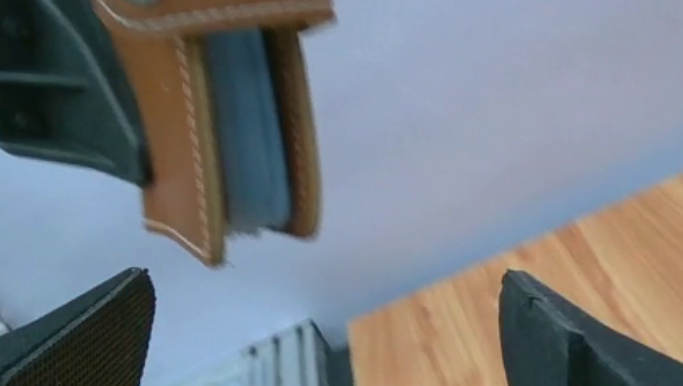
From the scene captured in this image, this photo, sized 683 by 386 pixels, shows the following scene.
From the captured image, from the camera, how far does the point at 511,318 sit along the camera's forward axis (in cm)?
13.7

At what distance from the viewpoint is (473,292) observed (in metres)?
0.71

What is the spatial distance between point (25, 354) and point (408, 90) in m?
0.62

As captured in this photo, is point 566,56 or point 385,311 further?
point 385,311

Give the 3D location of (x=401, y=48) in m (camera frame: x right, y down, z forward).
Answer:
(0.059, -0.140, 0.676)

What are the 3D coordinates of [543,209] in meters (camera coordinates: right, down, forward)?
(0.221, 0.018, 0.760)

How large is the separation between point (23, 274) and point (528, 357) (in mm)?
721

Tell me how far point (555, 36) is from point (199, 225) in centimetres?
61.0

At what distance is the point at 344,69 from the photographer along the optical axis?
679 mm

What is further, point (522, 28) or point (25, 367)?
point (522, 28)

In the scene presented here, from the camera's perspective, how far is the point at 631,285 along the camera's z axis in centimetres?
62.1

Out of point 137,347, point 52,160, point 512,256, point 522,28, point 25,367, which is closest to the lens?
point 25,367

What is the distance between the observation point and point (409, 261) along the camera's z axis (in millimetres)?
774

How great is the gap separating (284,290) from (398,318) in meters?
0.13

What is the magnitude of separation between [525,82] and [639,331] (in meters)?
0.27

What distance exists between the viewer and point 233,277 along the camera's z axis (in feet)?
2.52

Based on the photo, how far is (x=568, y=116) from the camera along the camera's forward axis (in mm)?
719

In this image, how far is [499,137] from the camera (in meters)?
0.72

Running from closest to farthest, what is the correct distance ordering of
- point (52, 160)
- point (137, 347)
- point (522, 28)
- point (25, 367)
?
1. point (25, 367)
2. point (137, 347)
3. point (52, 160)
4. point (522, 28)

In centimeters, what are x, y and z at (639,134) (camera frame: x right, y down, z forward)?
(31.6, -6.2, 73.4)

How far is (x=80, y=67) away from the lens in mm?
198

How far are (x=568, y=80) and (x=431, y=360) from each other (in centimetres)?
31.1

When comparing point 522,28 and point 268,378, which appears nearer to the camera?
point 522,28
